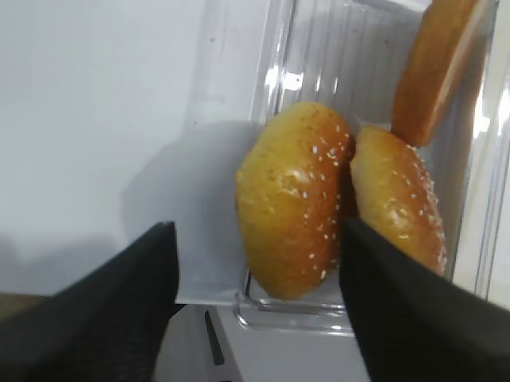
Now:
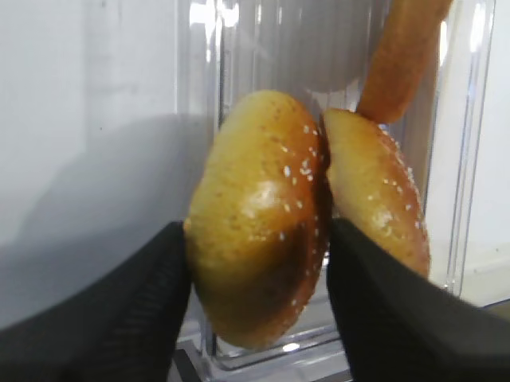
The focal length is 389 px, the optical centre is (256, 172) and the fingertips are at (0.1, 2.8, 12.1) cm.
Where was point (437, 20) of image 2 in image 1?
[446, 56]
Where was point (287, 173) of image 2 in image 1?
[315, 151]
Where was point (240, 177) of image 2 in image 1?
[280, 146]
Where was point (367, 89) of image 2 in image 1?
[395, 110]
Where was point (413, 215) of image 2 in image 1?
[419, 204]
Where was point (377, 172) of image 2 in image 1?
[390, 166]
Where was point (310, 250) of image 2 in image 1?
[330, 219]
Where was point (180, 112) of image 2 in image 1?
[252, 120]
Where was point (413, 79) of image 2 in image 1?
[429, 103]
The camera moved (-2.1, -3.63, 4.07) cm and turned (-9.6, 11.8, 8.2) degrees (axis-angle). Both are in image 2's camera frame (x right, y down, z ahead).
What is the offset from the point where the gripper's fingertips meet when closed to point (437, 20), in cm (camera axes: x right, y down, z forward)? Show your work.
Same point in image 1: (446, 56)
Lens distortion: small
With the camera's turn undone = (446, 56) rotated by (9.6, -11.8, -8.2) degrees = (342, -29)
Parallax in x = 342 − 437 = -95 px
Pixels from centre = 342 − 256 = 86 px
Depth = (focal length × move right − pixels from centre × move ahead) / parallax = (389 × (-2.1) − 86 × 4.07) / (-95) = (-816.9 − 350.02) / (-95) = -1166.92 / (-95) = 12.3 cm
Right of the camera = (x − centre x) × depth / focal length = (437 − 256) × 12.3 / 389 = 5.7 cm
Down from the camera = (y − centre y) × depth / focal length = (20 − 172) × 12.3 / 389 = -4.8 cm
From the fingertips = (right, down, depth) − fingertips = (5.7, -4.8, 12.3) − (0.1, 2.8, 12.1) = (5.6, -7.6, 0.2) cm
Would closing now pinch that exact spot? no
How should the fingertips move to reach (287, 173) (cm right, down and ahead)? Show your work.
Same point in image 1: (315, 151)
Lens distortion: small
With the camera's turn undone = (315, 151) rotated by (9.6, -11.8, -8.2) degrees = (227, 82)
Parallax in y = 82 − 173 = -91 px
Pixels from centre = 82 − 172 = -90 px
Depth = (focal length × move down − pixels from centre × move ahead) / parallax = (389 × (-3.63) − (-90) × 4.07) / (-91) = (-1412.07 − (-366.3)) / (-91) = -1045.77 / (-91) = 11.5 cm
Right of the camera = (x − centre x) × depth / focal length = (287 − 256) × 11.5 / 389 = 0.9 cm
Down from the camera = (y − centre y) × depth / focal length = (173 − 172) × 11.5 / 389 = 0.0 cm
From the fingertips = (right, down, depth) − fingertips = (0.9, 0.0, 11.5) − (0.1, 2.8, 12.1) = (0.8, -2.8, -0.6) cm
Would closing now pinch that exact spot? no
